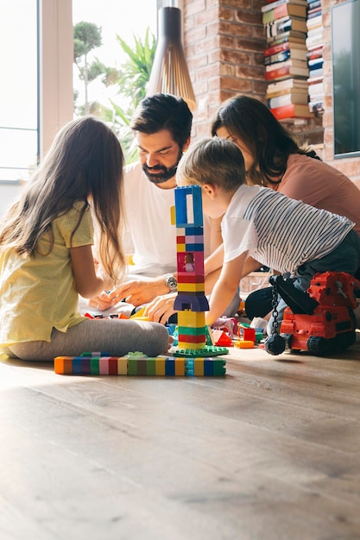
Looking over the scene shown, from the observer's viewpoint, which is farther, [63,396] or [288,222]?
[288,222]

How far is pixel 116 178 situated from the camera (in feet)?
6.59

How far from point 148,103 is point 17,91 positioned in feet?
4.00

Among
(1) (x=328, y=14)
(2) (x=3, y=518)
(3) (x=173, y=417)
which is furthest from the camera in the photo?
(1) (x=328, y=14)

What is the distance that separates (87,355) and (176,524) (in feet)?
3.45

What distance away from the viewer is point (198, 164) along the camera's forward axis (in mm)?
2059

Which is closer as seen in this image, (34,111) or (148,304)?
(148,304)

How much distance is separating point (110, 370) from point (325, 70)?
254cm

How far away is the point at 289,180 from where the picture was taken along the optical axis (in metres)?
2.38

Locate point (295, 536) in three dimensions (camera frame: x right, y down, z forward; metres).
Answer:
(0.12, 0.28, 0.72)

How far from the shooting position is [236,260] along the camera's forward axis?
2.01 metres

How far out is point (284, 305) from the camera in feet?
7.54

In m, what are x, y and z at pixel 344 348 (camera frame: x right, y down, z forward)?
(0.52, 0.25, 2.14)

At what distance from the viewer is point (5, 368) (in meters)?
1.82

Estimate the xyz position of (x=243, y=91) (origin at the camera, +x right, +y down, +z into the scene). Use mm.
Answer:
(374, -1059, 4016)

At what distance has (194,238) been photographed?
1891mm

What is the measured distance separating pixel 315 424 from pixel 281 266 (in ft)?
3.49

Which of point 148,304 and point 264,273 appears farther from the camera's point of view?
point 264,273

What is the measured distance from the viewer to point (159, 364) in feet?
5.59

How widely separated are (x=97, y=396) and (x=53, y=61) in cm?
265

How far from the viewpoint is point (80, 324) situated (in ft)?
6.32

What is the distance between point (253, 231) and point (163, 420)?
91 cm

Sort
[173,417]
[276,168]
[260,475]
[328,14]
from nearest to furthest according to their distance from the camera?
[260,475] < [173,417] < [276,168] < [328,14]
